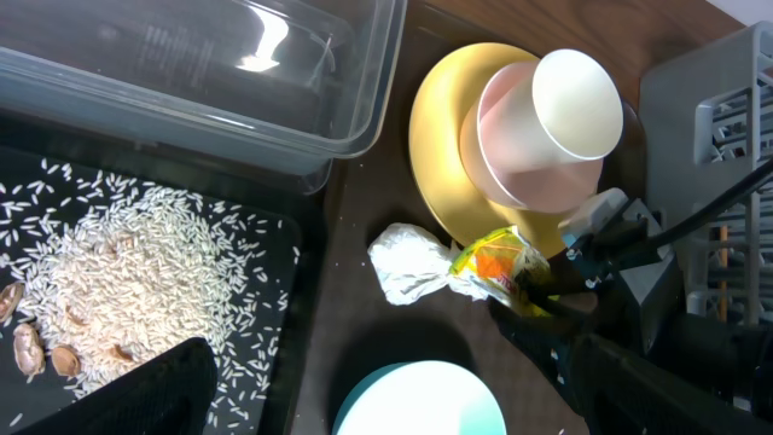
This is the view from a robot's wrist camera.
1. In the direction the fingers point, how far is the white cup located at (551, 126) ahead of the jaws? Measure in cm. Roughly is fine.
About 18 centimeters.
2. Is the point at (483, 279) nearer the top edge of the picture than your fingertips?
Yes.
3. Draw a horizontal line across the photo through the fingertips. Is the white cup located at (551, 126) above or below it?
Above.
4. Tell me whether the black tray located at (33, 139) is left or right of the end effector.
Left.
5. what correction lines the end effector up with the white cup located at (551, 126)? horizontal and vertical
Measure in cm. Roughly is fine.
10 centimeters right, 2 centimeters up.
